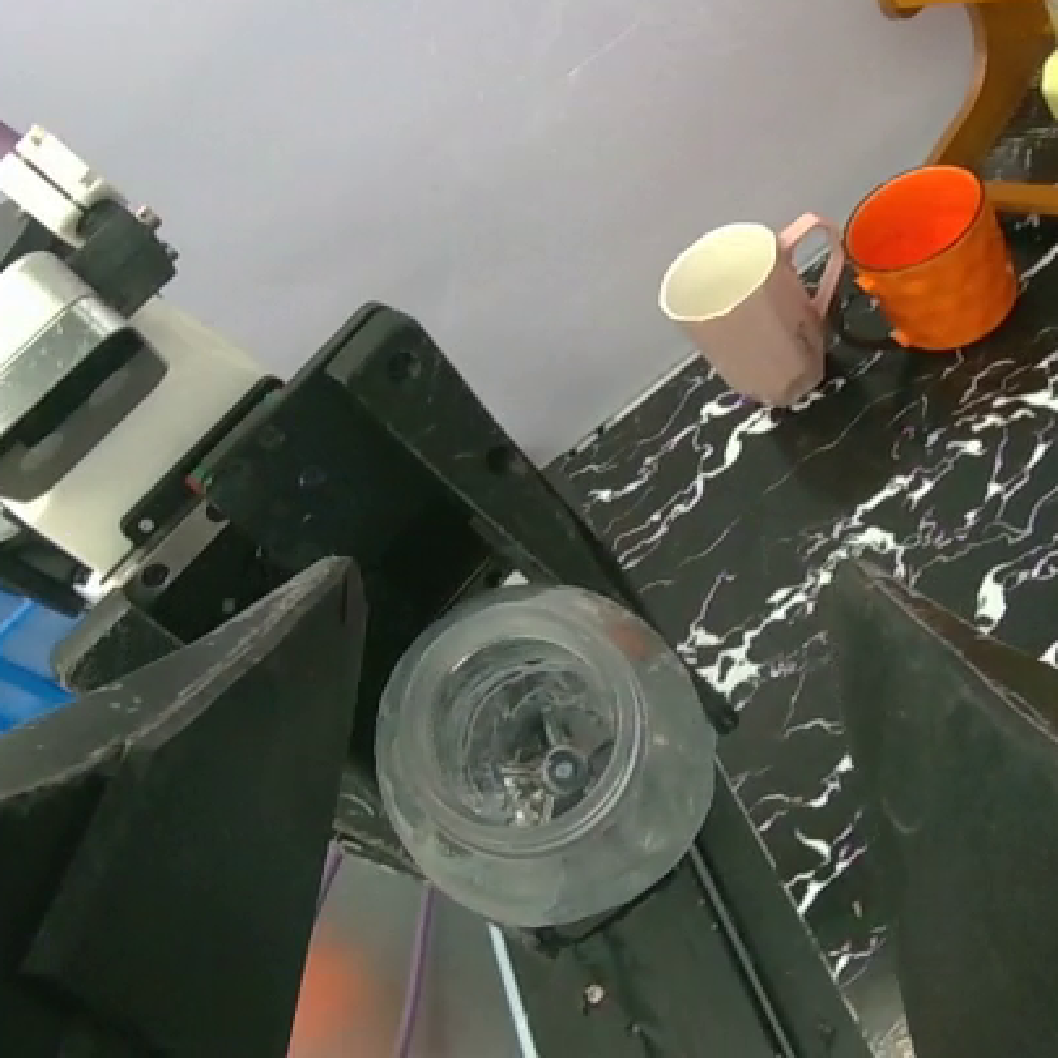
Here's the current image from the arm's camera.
Question: Depth reading at the pink mug located at (735,293) in mm?
Answer: about 670 mm

Question: How wide is the pink mug located at (735,293), for grasping purposes in mm?
Answer: about 109 mm

